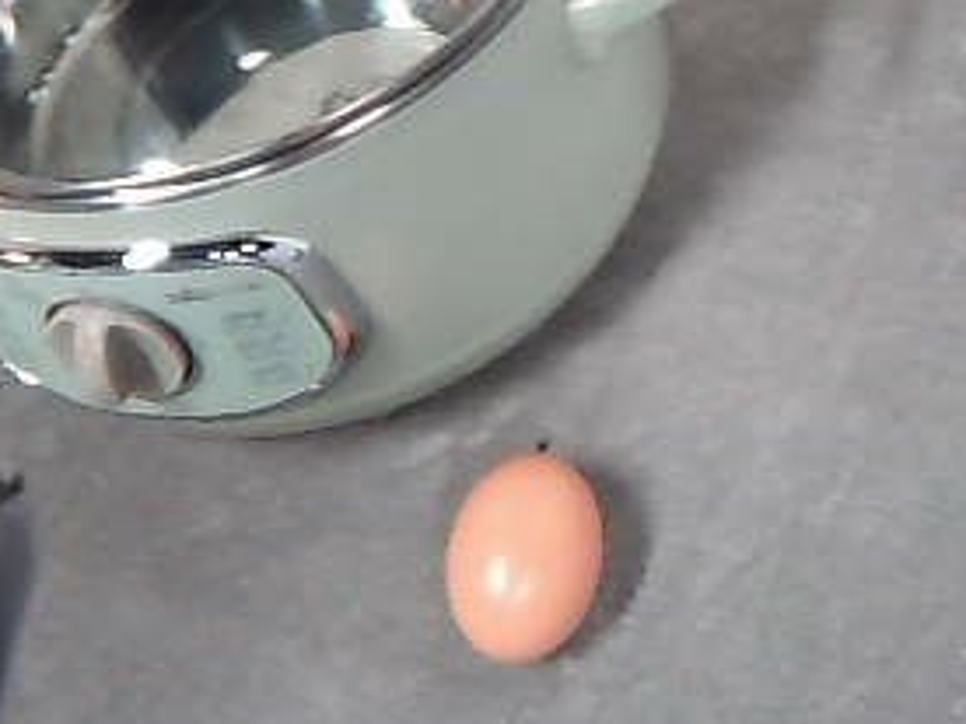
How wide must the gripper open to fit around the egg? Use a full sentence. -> Side to side, the width of the egg is about 42 millimeters.
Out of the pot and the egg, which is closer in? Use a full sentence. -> Of the pot and the egg, the camera is closer to the egg.
